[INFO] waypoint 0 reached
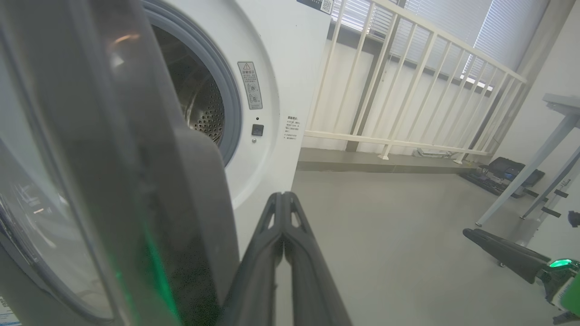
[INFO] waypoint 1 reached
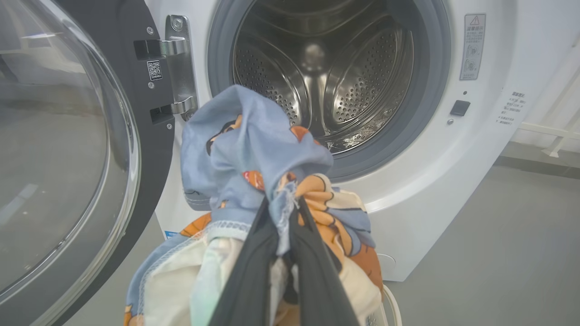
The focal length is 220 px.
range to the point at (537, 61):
0.3 m.
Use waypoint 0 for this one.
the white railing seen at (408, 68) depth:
1.3 m.
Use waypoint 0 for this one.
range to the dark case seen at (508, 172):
1.9 m.
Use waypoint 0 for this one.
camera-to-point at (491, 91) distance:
1.7 m.
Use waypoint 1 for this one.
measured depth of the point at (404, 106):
0.3 m.
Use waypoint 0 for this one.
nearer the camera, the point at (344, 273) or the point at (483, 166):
The point at (344, 273).
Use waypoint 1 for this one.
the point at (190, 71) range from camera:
0.3 m.
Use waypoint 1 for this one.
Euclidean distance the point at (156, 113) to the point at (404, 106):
0.3 m.
